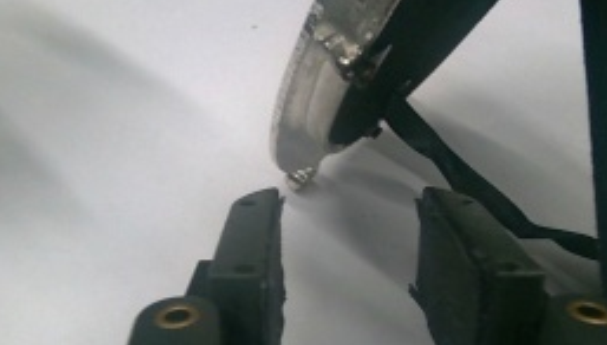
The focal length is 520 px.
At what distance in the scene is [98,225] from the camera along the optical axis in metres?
0.18

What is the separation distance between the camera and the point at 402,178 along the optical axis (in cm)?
18.6

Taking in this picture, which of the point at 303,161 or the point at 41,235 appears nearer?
the point at 303,161

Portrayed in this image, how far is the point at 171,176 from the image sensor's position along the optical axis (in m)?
0.19

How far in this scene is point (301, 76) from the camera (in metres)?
0.14

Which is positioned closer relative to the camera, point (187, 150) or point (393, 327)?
point (393, 327)

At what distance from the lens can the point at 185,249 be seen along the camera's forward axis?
169 mm

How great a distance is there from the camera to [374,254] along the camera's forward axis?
0.17m

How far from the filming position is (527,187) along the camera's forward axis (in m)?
0.18

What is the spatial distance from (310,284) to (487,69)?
129mm

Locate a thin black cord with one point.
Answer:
(483, 194)

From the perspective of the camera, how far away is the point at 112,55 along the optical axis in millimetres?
242

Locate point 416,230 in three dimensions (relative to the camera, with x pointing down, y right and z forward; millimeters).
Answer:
(19, 38, 170)

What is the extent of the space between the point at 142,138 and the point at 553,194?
0.509ft

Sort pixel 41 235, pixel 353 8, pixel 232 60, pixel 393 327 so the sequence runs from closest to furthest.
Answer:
1. pixel 353 8
2. pixel 393 327
3. pixel 41 235
4. pixel 232 60

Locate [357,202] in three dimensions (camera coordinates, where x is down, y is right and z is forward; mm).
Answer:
(10, 19, 180)

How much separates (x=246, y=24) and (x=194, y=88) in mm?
51

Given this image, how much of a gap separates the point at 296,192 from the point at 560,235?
0.09 meters
